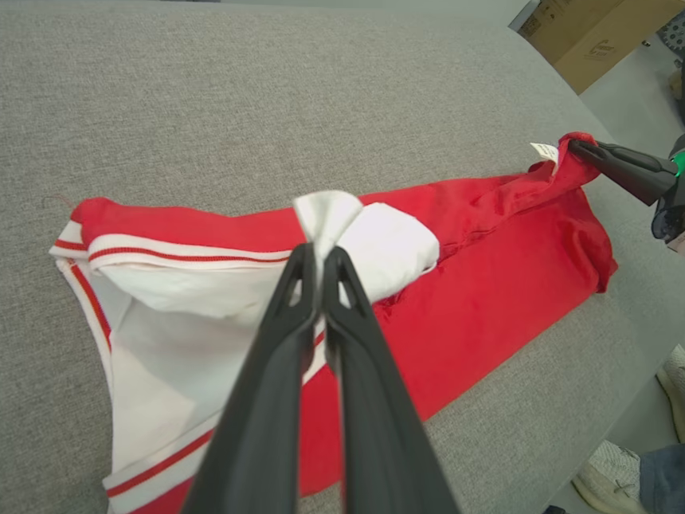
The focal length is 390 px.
Input: Which one is more in the foreground, the spot at 440,444 or the spot at 201,29?
Output: The spot at 440,444.
Input: How far is the spot at 27,466 from me, looking through this camera? Roughly is fine. Don't use digits.
Output: One hundred forty-one millimetres.
Input: I'd like the distance from the camera to the spot at 436,383. Roughly is fine. Don't use digits.
Output: Two hundred thirty-three millimetres.
Input: Camera-to-spot at 652,124 range? Roughly is fine. Don't use digits.
Output: One thousand four hundred ninety-seven millimetres.
Input: The spot at 95,406 is how far from the camera? Roughly is fine. Don't use digits.
Output: One hundred fifty-nine millimetres.
Input: I'd like the distance from the camera to the spot at 483,189. Roughly is fine. Don't use digits.
Output: Three hundred nine millimetres.
